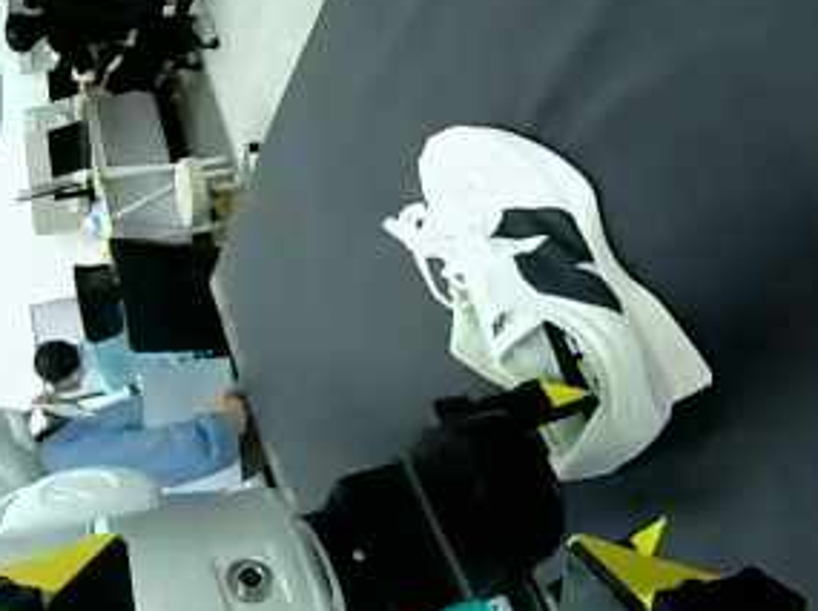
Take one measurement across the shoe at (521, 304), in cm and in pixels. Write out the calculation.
True size ≈ 12.5 cm
Opposite edges: (452, 350), (606, 249)
Size in pixels = √((606 − 452)² + (350 − 249)²) = 184 px
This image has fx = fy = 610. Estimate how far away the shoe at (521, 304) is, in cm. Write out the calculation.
Depth = focal length × true size ÷ size in pixels = 610 × 12.5 ÷ 184 = 41.4 cm
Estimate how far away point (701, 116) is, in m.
0.304
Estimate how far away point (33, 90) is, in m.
3.790
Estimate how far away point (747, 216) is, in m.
0.294
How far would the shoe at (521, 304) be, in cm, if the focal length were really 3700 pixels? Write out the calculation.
Depth = focal length × true size ÷ size in pixels = 3700 × 12.5 ÷ 184 = 251.4 cm
